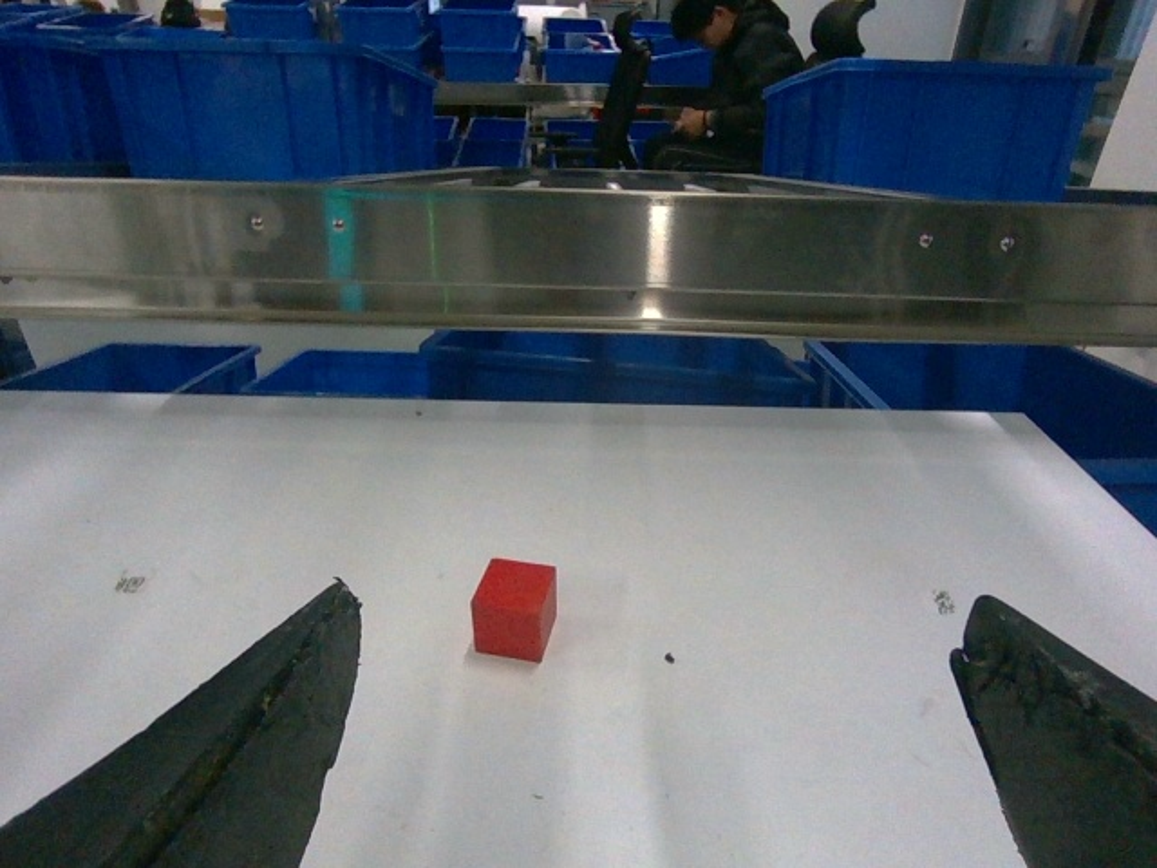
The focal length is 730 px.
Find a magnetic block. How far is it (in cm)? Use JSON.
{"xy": [516, 604], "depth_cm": 35.0}
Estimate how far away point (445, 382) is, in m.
0.878
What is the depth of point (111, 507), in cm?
47.2
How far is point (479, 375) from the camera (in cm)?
87.7
